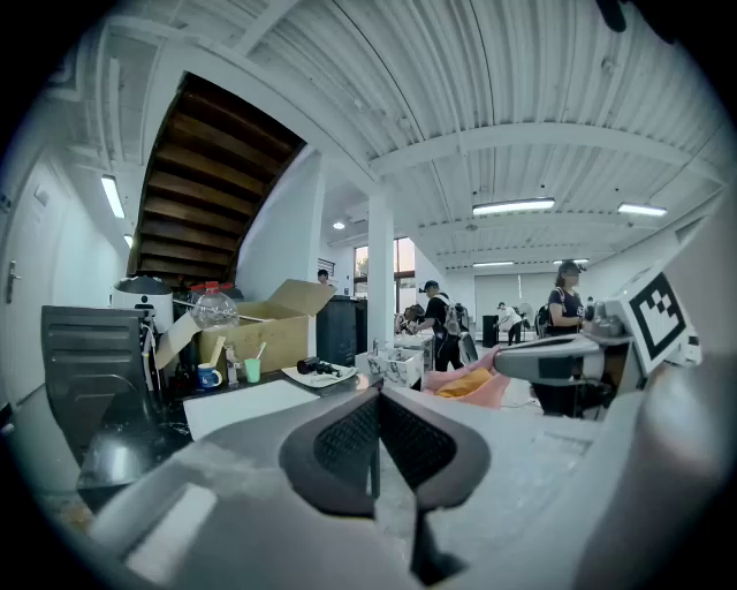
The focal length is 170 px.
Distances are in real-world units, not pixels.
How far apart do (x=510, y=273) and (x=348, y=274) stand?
4.779 metres

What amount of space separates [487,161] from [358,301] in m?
2.238

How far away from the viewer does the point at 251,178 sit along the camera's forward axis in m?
1.350

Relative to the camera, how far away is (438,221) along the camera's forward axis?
3.072 meters

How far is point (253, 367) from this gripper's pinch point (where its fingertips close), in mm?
762

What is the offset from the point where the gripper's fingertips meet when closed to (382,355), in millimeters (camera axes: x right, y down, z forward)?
(83, 466, 1477)

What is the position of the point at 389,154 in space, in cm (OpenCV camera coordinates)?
(18.2, -159.3, 157.5)

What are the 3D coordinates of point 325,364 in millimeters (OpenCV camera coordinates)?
(-229, 309, 790)

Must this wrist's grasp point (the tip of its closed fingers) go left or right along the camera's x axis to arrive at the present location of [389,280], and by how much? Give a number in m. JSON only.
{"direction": "right", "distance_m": 0.177}

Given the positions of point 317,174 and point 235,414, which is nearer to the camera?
point 235,414

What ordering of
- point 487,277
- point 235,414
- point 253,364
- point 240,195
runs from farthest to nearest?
point 487,277
point 240,195
point 253,364
point 235,414

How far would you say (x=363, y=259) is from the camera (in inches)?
209.56

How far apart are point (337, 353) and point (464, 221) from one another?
122.61 inches

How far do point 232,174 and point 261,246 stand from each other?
0.831 meters

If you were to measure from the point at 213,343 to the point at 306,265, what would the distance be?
0.856 meters

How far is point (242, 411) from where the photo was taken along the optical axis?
1.340 ft

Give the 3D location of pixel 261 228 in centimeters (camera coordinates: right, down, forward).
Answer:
(-135.7, -87.6, 182.7)

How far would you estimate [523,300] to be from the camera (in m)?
3.844

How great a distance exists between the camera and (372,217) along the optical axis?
2.004 m

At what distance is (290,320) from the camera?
0.857 m

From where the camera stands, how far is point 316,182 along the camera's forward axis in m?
1.325

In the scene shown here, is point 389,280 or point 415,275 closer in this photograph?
point 389,280

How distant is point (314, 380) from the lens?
651 mm

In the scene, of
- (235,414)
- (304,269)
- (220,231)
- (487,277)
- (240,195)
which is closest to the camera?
(235,414)

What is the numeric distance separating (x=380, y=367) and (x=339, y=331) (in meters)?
0.545

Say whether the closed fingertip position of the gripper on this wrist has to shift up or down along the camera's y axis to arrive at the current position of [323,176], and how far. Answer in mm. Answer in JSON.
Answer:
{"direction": "up", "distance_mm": 1188}

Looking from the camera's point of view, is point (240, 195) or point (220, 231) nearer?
point (240, 195)
